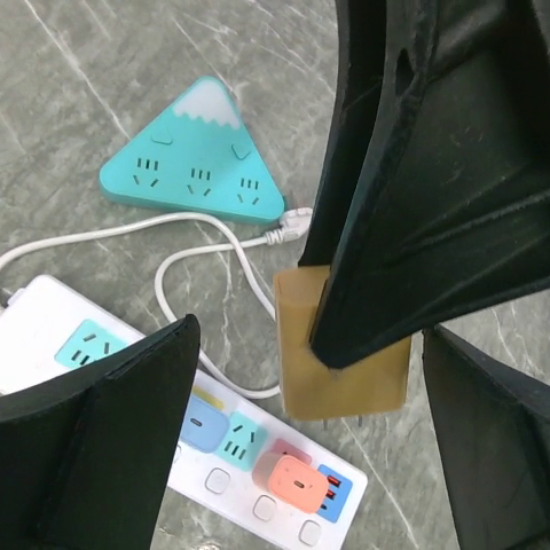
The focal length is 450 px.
Q: If the two objects were slid sideways until they lined up along the camera's line of sight, which would block the other from view, the plug at column 358, row 383 or the white power strip at column 31, row 338?
A: the plug
Q: If a cover slid in from the right edge of the image, would the plug at column 358, row 383 be hidden before or after the white power strip at column 31, row 338?
A: before
Q: If the camera pans left, does the white power strip at column 31, row 338 leave the frame earlier or later than whatever is at the centre right now?
A: later
Q: As a diptych made by cutting this image in two, which panel shows the plug at column 358, row 383, right or left?
A: right
